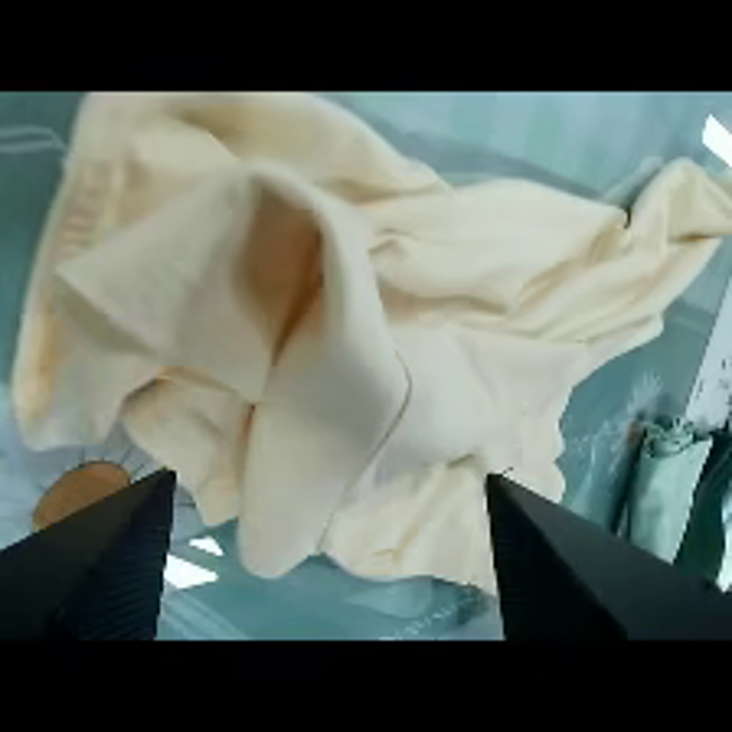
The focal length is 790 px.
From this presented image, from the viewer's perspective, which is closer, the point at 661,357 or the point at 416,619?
the point at 416,619

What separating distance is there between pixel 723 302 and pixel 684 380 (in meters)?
0.109

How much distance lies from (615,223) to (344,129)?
27.9 cm

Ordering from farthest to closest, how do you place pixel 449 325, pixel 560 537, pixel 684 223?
pixel 684 223 > pixel 449 325 > pixel 560 537

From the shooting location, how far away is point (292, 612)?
0.375m

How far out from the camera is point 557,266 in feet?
1.484

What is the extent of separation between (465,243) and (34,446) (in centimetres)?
20.9

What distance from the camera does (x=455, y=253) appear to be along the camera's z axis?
353 mm

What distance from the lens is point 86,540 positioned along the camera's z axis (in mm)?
91

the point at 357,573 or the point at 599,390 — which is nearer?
the point at 357,573

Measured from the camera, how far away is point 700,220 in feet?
1.990

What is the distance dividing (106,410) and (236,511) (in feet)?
0.236

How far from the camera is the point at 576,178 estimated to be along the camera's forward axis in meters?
0.494

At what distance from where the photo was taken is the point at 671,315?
0.738 metres

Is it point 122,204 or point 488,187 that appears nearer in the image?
point 122,204

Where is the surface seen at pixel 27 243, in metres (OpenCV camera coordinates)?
(-0.087, -0.038, 0.217)

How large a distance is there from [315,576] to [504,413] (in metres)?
0.130

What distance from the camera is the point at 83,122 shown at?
220mm

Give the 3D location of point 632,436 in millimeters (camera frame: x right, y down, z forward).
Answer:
(281, 55, 756)

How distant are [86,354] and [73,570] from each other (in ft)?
0.528

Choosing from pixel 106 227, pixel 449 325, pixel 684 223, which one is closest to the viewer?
pixel 106 227

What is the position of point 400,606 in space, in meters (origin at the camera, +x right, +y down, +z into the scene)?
(0.034, 0.131, 0.453)

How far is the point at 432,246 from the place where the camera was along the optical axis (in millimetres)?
338
